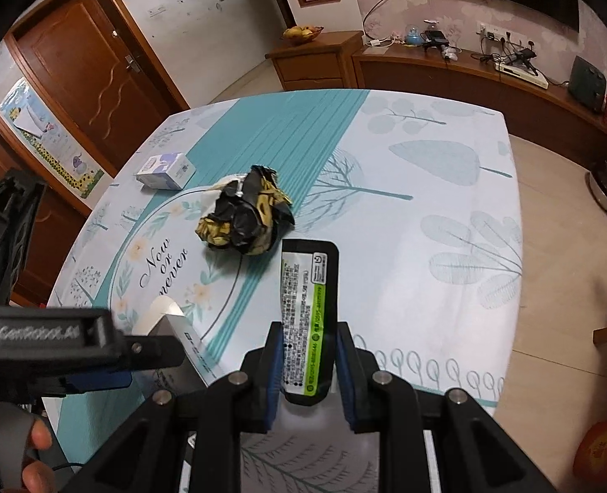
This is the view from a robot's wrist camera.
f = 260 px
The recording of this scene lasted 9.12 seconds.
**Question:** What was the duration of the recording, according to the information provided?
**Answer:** 9.12 seconds

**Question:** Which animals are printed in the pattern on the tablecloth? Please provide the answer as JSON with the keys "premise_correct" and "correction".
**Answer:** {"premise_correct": false, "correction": "The tablecloth is printed with leaves and other plant motifs, not animals."}

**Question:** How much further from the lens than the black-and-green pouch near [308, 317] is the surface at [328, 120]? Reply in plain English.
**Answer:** The surface at [328, 120] is farther from the camera than the black-and-green pouch near [308, 317] by 161 millimeters.

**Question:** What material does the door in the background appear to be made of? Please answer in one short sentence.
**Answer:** The door appears to be made of wood.

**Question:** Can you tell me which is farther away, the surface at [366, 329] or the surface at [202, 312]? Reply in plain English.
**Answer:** Of the two, the surface at [366, 329] and the surface at [202, 312], the farther is the surface at [202, 312].

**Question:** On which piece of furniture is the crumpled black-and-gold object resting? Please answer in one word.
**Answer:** Table

